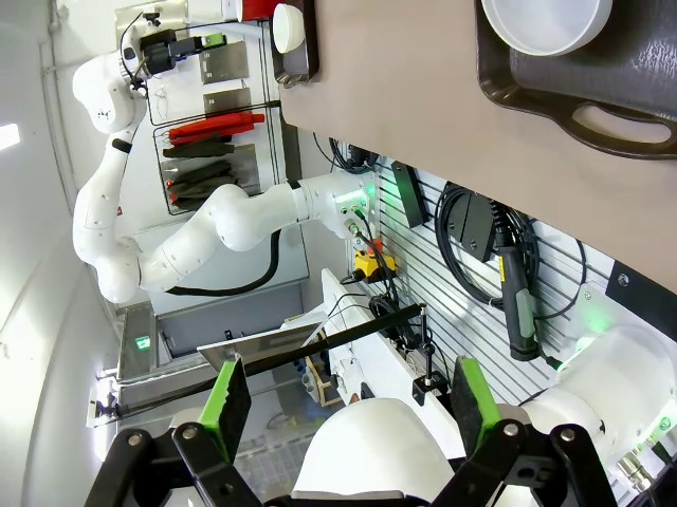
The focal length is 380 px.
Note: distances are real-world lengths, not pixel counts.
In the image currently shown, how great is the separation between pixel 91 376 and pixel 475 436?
12.302 ft

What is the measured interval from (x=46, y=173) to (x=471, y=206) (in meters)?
3.995

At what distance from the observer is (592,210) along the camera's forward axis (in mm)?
268

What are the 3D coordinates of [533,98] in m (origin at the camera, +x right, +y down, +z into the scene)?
(0.160, -0.138, 0.277)

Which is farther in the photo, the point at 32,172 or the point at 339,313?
the point at 32,172

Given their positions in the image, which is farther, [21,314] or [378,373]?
[21,314]

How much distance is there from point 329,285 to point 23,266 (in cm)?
259.2

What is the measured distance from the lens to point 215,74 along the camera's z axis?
11.787 feet

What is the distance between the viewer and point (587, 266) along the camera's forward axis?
43.0 cm

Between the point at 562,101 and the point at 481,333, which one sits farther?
the point at 481,333

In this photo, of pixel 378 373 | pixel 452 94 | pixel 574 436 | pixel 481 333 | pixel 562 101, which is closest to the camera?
pixel 574 436

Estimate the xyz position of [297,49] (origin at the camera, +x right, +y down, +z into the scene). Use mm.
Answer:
(-98, -454, 727)

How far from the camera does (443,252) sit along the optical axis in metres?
0.707

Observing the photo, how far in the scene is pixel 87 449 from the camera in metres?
2.275

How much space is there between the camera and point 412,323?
0.915 m

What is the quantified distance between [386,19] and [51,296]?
336.5 cm

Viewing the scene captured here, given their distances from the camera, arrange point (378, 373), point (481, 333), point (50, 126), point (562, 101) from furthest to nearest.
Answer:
point (50, 126) → point (378, 373) → point (481, 333) → point (562, 101)

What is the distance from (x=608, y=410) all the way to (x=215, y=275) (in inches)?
173.91

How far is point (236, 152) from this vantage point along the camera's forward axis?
404.6 cm

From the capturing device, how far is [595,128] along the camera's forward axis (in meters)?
0.236

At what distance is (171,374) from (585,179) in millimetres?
3720

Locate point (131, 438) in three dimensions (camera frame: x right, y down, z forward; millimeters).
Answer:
(-59, 49, 87)

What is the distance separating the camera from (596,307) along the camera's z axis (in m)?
0.421
